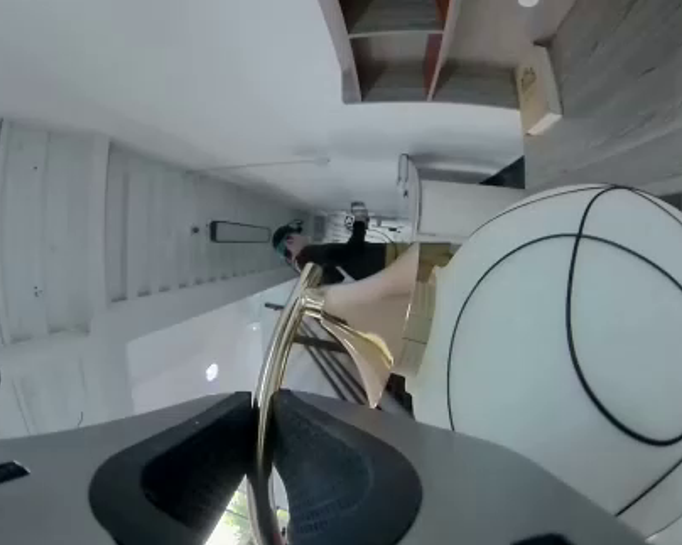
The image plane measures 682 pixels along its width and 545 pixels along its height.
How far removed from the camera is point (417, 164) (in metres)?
1.638

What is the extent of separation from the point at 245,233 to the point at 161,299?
3.221 ft

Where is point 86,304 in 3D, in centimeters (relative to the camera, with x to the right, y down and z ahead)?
(-142.2, 20.8, 99.6)

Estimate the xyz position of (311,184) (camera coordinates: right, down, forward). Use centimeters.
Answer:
(-25.6, -82.5, 231.5)

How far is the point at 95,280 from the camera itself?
39.93 inches

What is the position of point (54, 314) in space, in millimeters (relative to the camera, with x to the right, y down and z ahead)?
(-1477, 254, 809)

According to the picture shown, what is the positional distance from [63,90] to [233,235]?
63.88 inches

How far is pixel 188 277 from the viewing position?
1894mm

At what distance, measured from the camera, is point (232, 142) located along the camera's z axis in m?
1.264

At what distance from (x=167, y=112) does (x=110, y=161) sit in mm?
678

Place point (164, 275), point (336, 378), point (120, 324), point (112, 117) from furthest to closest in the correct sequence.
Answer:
point (336, 378)
point (164, 275)
point (120, 324)
point (112, 117)

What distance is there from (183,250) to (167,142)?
3.078 ft

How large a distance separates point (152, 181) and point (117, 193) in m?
0.316

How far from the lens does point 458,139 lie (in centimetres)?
118.6

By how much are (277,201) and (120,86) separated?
2.711 metres

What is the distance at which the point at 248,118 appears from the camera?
1.000 meters

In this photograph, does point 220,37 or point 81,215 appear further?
point 81,215

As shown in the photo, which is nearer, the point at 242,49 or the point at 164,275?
the point at 242,49

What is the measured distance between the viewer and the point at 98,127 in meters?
0.797

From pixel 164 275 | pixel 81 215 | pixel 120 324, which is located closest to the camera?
pixel 81 215

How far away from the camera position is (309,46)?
57.5 cm

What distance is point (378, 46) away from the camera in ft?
1.885

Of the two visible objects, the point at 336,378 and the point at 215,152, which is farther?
the point at 336,378
